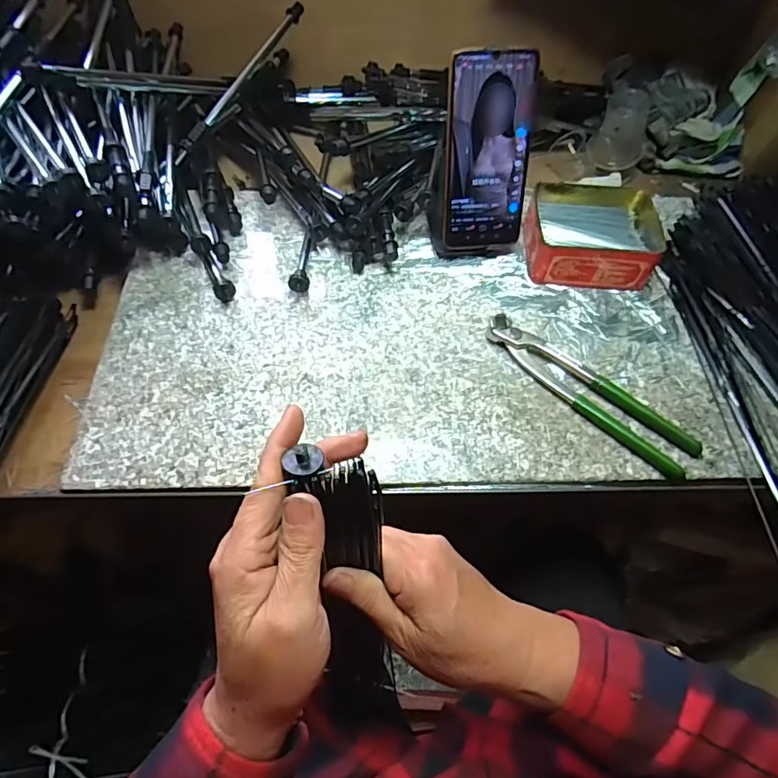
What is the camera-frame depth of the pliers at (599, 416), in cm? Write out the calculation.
Edges: (496, 314), (694, 457)
Physical size across the view ≈ 21.2 cm
Size in the image = √((694 - 496)² + (457 - 314)²) = 244 px
Focal length ≈ 490 px
Depth = focal length × physical size / size in the image = 490 × 21.2 / 244 = 42.6 cm
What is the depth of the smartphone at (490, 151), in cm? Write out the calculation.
Edges: (495, 49), (482, 250)
Physical size across the view ≈ 18.6 cm
Size in the image = √((495 - 482)² + (250 - 49)²) = 201 px
Depth = focal length × physical size / size in the image = 490 × 18.6 / 201 = 45.3 cm
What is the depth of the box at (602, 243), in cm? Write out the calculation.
Edges: (522, 236), (664, 236)
Physical size across the view ≈ 14.7 cm
Size in the image = 664 - 522 = 142 px
Depth = focal length × physical size / size in the image = 490 × 14.7 / 142 = 50.7 cm
